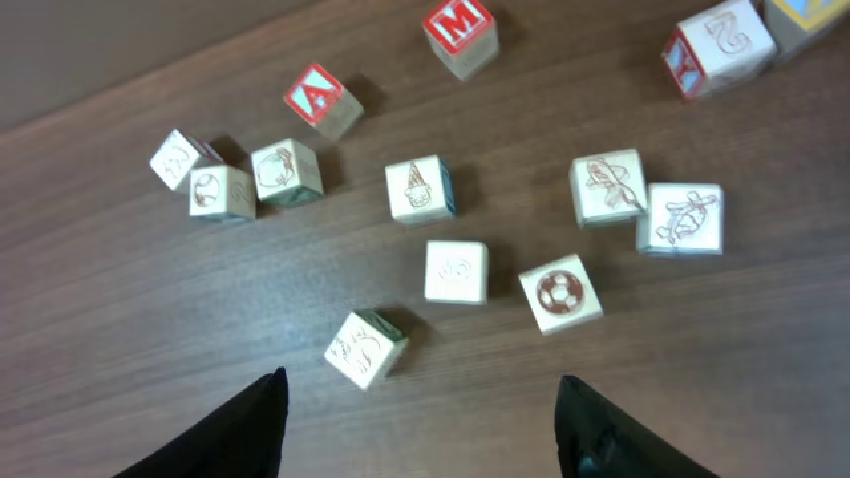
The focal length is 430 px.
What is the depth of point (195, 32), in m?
0.325
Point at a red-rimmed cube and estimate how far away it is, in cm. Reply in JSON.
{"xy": [320, 98], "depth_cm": 25.4}
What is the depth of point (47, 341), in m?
0.330
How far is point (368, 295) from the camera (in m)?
0.265
